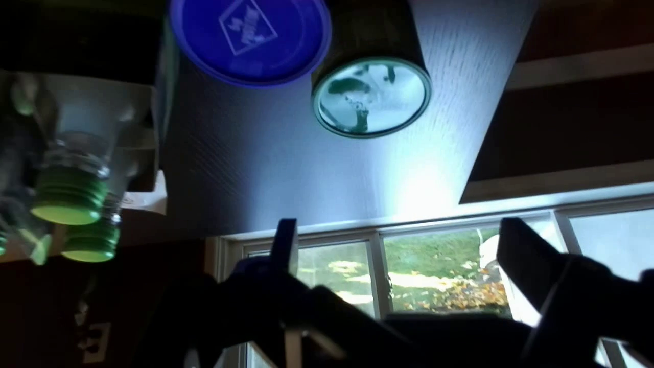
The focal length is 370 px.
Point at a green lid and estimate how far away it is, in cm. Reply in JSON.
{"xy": [71, 190], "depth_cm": 15.9}
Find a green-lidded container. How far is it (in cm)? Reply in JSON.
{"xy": [92, 239], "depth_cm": 20.4}
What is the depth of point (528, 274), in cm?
13.7
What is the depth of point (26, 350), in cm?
115.9
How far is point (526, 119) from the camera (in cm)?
129.6
